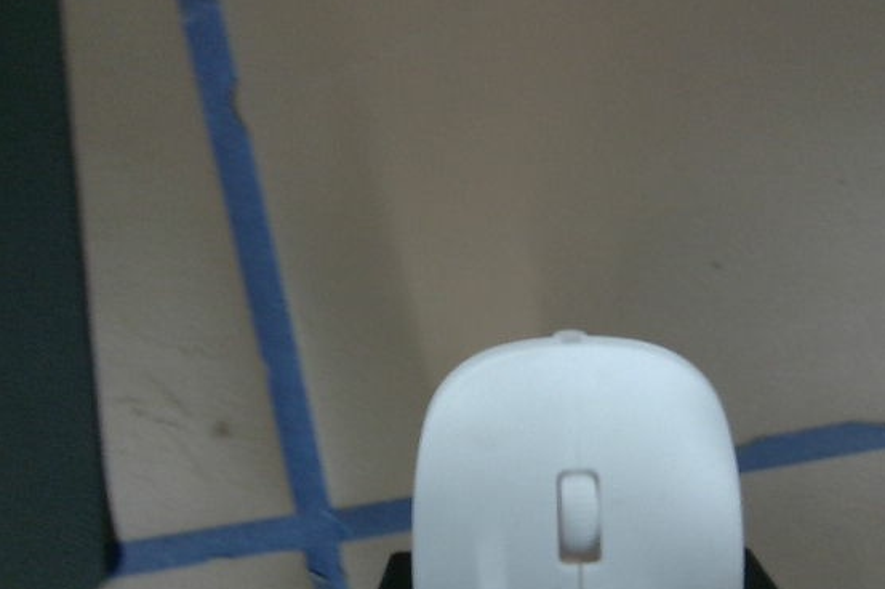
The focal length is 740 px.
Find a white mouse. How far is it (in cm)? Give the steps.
Location: (576, 559)
Edge pixels: (413, 516), (740, 516)
Span in the image = 740 - 413 = 327 px
Real span ≈ 5.5 cm
Distance = focal length · real span / span in the image = 740 · 5.5 / 327 = 12.4 cm
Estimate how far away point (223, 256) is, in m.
0.196
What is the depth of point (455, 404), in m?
0.126
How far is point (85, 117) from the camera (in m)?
0.188
